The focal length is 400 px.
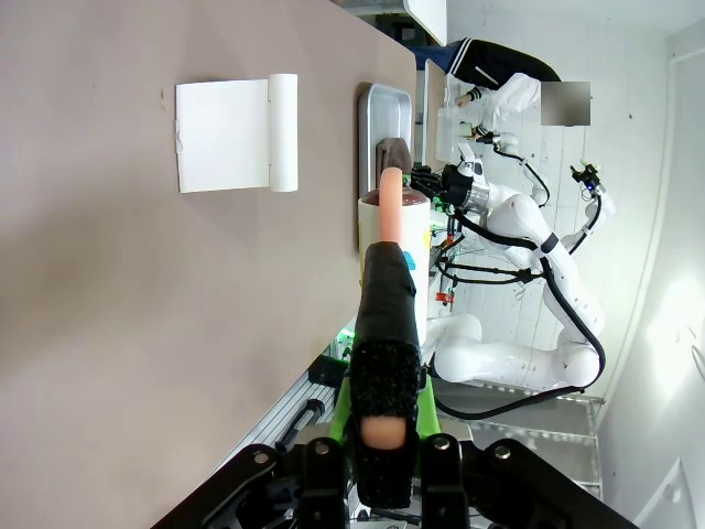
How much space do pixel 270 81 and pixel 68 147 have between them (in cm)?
18.0

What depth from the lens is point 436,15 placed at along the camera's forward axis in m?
1.198

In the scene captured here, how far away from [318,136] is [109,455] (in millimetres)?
504

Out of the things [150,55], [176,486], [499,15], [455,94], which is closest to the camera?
[150,55]

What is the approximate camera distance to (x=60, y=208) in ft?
0.739

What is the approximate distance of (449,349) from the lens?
1.007m

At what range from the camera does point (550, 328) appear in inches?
157.77

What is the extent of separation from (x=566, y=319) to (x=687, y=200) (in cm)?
282.1

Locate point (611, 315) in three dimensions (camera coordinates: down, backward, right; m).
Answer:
(0.298, -3.539, 2.591)

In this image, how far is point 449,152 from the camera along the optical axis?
7.595 feet

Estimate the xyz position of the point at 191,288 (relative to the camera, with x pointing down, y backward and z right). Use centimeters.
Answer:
(0.1, -37.7, -17.1)

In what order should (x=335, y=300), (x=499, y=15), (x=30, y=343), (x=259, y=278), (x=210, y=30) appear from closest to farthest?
1. (x=30, y=343)
2. (x=210, y=30)
3. (x=259, y=278)
4. (x=335, y=300)
5. (x=499, y=15)

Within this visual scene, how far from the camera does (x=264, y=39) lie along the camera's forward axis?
0.401m

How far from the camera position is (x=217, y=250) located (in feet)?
1.336

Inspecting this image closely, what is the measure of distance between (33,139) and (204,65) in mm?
193

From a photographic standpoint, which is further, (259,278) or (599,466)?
(599,466)

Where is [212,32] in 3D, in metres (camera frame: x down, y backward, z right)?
(-0.254, -0.322, -0.148)

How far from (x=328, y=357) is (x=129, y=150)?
0.818 m

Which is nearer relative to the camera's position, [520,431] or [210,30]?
[210,30]

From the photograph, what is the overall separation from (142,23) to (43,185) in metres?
0.159

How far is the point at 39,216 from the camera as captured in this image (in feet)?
0.689

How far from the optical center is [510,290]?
13.141 feet

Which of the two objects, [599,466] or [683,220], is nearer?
[683,220]
